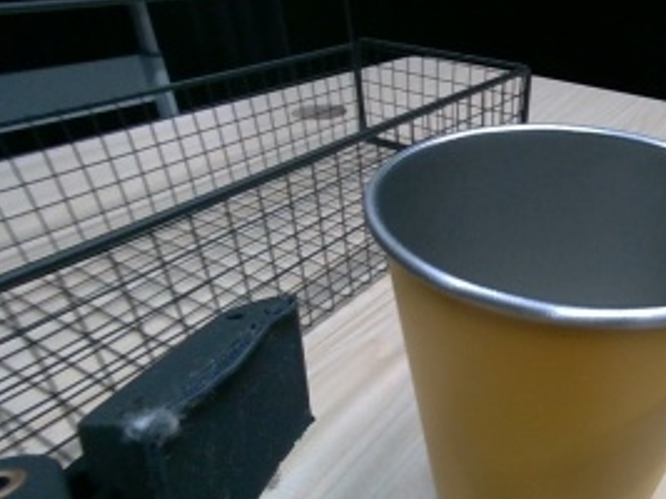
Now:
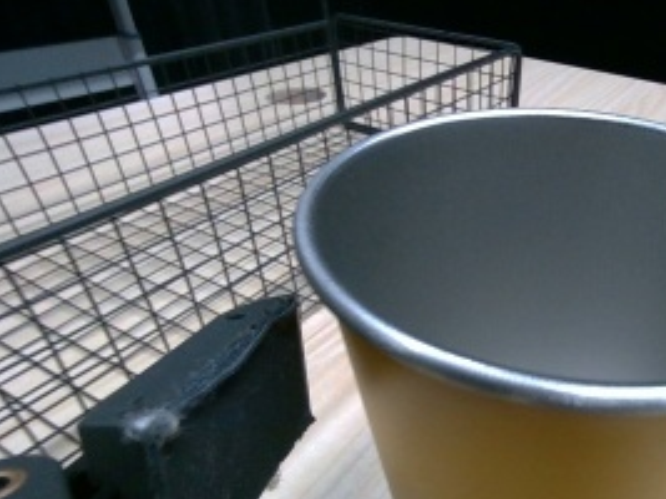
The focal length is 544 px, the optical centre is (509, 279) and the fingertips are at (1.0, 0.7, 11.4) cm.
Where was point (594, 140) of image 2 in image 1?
[592, 150]
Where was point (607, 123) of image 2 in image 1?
[603, 136]
